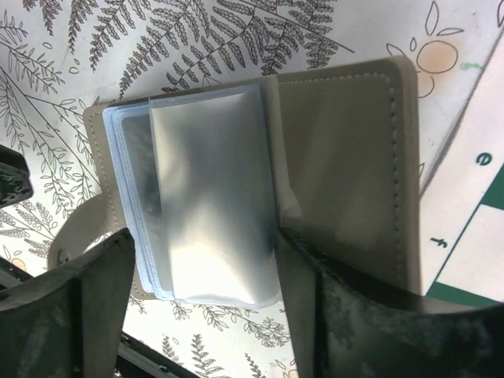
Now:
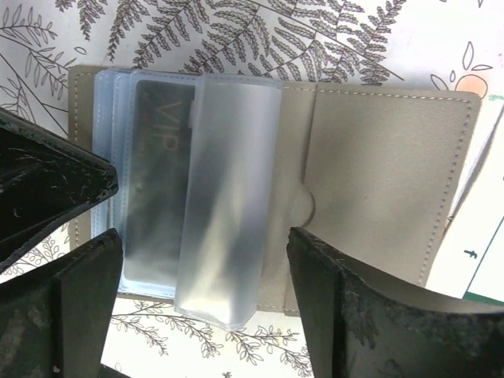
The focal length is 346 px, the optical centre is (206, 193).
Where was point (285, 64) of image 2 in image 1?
[226, 44]
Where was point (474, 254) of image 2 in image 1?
[443, 243]
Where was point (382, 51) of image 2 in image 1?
[328, 22]
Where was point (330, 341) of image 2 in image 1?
on the gripper
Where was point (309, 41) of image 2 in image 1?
[249, 18]
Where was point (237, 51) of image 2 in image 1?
[179, 35]
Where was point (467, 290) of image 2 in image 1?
[435, 281]
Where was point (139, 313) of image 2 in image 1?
hidden
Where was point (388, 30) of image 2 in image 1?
out of view
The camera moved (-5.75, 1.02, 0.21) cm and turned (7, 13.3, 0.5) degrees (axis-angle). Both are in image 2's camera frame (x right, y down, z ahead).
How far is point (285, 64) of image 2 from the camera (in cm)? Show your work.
In image 1: (226, 44)
Lens distortion: small
Corrected for the turn = (226, 44) rotated by (-7, -13.3, -0.5) degrees = (145, 91)
Disparity in x = 145 - 285 = -140 px
Pixels from centre = 145 - 206 = -61 px
Depth = (focal length × move right - pixels from centre × move ahead) / disparity = (346 × (-5.75) - (-61) × 0.21) / (-140) = (-1989.5 - (-12.81)) / (-140) = -1976.69 / (-140) = 14.1 cm
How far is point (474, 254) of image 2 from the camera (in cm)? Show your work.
In image 1: (443, 243)
Lens distortion: small
Corrected for the turn = (443, 243) rotated by (-7, -13.3, -0.5) degrees = (344, 277)
Disparity in x = 344 - 474 = -130 px
Pixels from centre = 344 - 206 = 138 px
Depth = (focal length × move right - pixels from centre × move ahead) / disparity = (346 × (-5.75) - 138 × 0.21) / (-130) = (-1989.5 - 28.98) / (-130) = -2018.48 / (-130) = 15.5 cm
